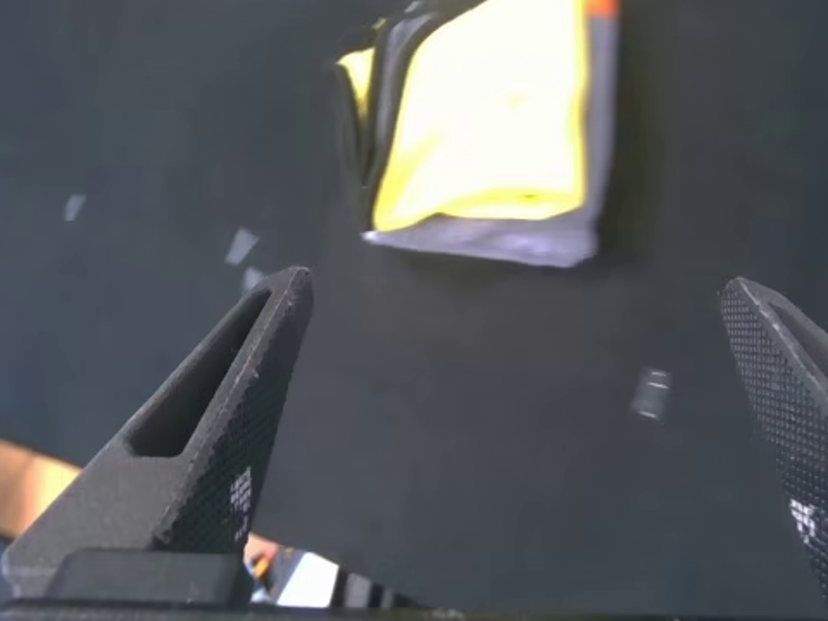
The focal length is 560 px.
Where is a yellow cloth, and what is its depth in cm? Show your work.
Pixel: (485, 156)
Endpoints: (399, 115), (583, 115)
Apparent span = 583 − 399 = 184 px
Real span ≈ 11.1 cm
Distance = focal length × real span / apparent span = 560 × 11.1 / 184 = 33.8 cm
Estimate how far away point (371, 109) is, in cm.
34.7
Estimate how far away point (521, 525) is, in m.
0.371
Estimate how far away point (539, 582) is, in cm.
36.2
